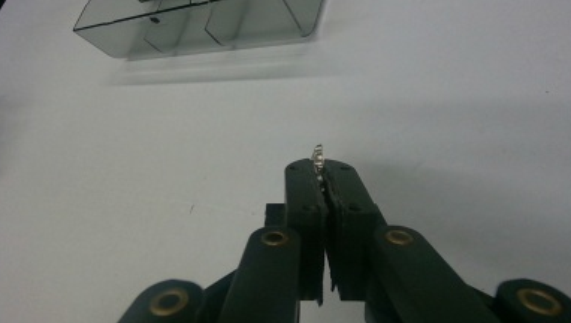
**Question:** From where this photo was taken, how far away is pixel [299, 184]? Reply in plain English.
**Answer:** It's roughly 9.2 cm from the lens.

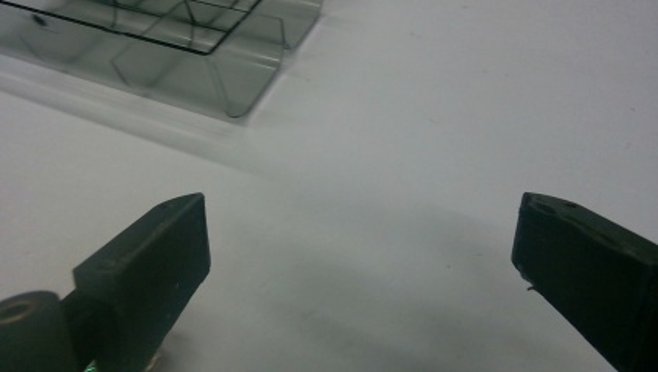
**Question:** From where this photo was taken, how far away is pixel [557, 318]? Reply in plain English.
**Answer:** It's roughly 11.9 cm from the lens.

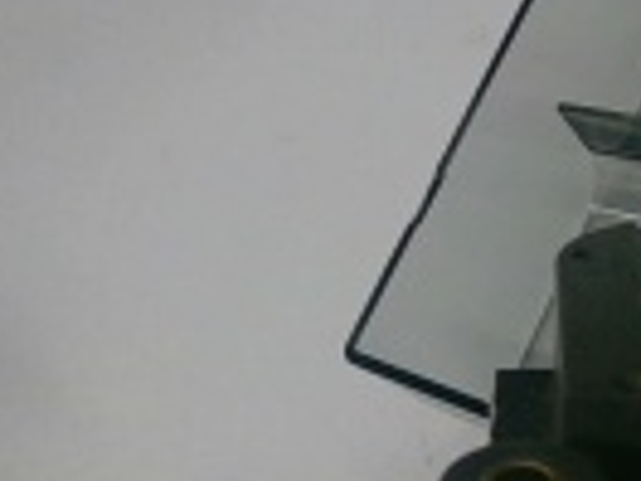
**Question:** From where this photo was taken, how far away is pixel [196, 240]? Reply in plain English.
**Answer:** It's roughly 29.2 cm from the lens.

